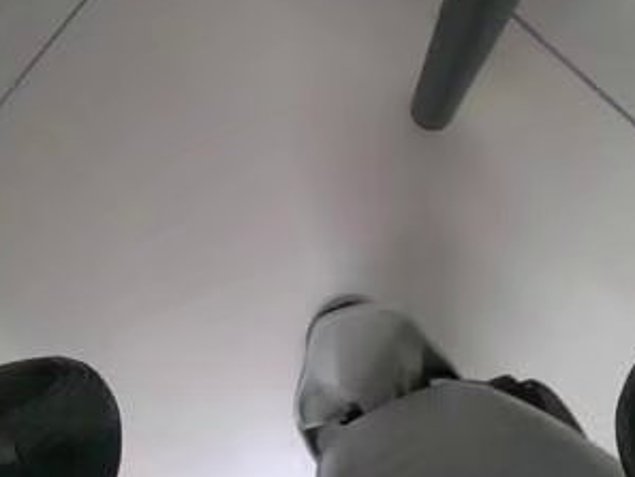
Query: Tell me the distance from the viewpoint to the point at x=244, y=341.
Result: The point at x=244, y=341 sits about 23.5 inches away.
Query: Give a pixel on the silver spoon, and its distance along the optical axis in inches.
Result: I can't answer that: there isn't a silver spoon in the photo.
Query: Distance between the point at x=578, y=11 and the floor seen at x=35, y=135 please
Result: Best guess: 15.3 inches.
